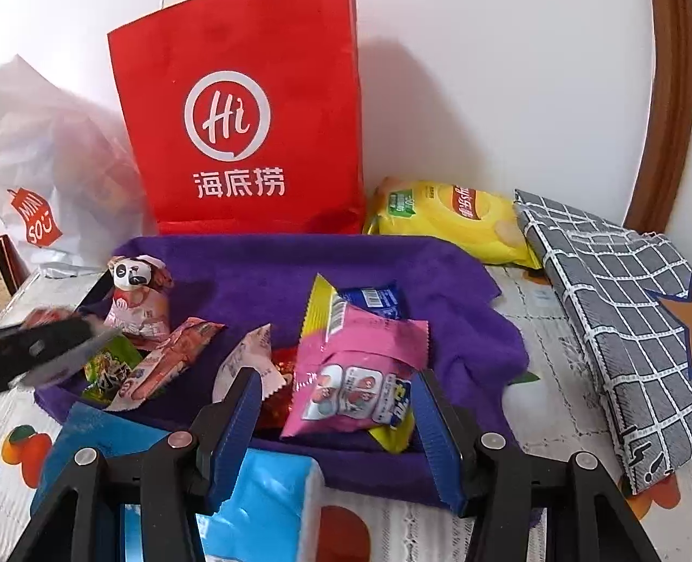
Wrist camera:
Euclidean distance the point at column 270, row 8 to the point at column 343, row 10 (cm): 5.5
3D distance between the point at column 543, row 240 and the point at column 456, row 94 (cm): 20.1
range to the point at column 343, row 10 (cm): 18.2
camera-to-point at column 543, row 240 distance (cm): 26.7
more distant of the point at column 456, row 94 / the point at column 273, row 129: point at column 456, row 94
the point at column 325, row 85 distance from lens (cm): 22.4
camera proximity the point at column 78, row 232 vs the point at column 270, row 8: point at column 270, row 8
